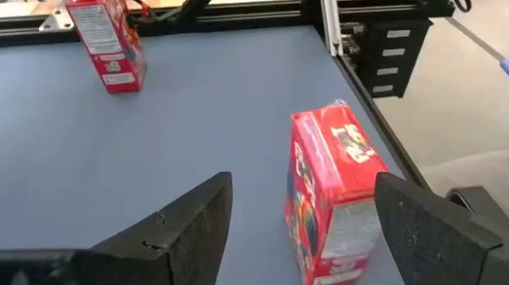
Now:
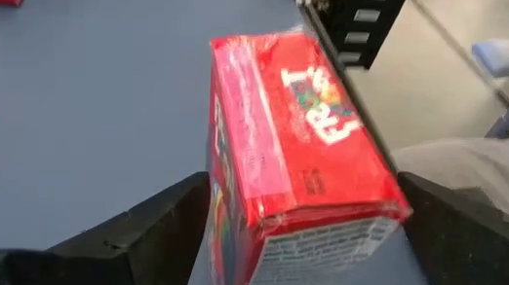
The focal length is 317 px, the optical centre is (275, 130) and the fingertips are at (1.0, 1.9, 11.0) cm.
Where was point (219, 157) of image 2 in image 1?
[301, 176]
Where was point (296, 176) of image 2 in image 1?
[345, 178]
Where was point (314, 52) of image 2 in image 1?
[347, 115]
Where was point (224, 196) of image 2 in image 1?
[307, 198]
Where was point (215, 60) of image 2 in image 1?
[296, 125]
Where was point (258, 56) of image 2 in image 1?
[318, 121]
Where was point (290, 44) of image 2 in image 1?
[333, 113]
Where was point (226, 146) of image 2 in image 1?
[307, 169]
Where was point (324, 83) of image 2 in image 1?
[354, 133]
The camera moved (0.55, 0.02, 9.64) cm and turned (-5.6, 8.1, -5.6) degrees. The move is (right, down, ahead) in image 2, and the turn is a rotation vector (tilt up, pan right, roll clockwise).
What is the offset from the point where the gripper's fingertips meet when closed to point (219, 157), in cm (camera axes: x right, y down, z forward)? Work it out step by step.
Match in image 1: (301, 176)
Lens distortion: small
Without the rotation = (301, 176) rotated by (5.6, -8.1, 5.6) degrees = (253, 145)
Disparity in x = 253 - 219 = 34 px
Pixels from centre = 253 - 275 = -22 px
Depth = (focal length * move right - pixels from centre * move ahead) / disparity = (317 * 0.55 - (-22) * 9.64) / 34 = (174.35 - (-212.08)) / 34 = 386.43 / 34 = 11.4 cm
Right of the camera = (x - centre x) * depth / focal length = (219 - 275) * 11.4 / 317 = -2.0 cm
Down from the camera = (y - centre y) * depth / focal length = (157 - 130) * 11.4 / 317 = 1.0 cm
Offset = (right, down, depth) - fingertips = (-2.0, 1.0, 11.4) - (1.0, 1.9, 11.0) = (-3.0, -0.9, 0.4) cm
Between the fingers? maybe
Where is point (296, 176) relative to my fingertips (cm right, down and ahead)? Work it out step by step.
Match in image 1: (345, 178)
Lens distortion: small
Without the rotation = (345, 178) rotated by (5.6, -8.1, 5.6) degrees = (295, 150)
Disparity in y = 150 - 176 = -26 px
Pixels from centre = 150 - 130 = 20 px
Depth = (focal length * move down - pixels from centre * move ahead) / disparity = (317 * 0.02 - 20 * 9.64) / (-26) = (6.34 - 192.8) / (-26) = -186.46 / (-26) = 7.2 cm
Right of the camera = (x - centre x) * depth / focal length = (296 - 275) * 7.2 / 317 = 0.5 cm
Down from the camera = (y - centre y) * depth / focal length = (176 - 130) * 7.2 / 317 = 1.0 cm
Offset = (right, down, depth) - fingertips = (0.5, 1.0, 7.2) - (1.0, 1.9, 11.0) = (-0.5, -0.9, -3.8) cm
Between the fingers? no
